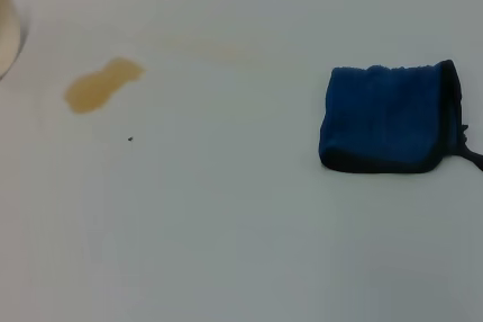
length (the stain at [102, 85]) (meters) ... 0.07
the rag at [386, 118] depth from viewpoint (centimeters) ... 59
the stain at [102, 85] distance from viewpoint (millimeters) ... 631
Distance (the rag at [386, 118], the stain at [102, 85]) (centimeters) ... 26
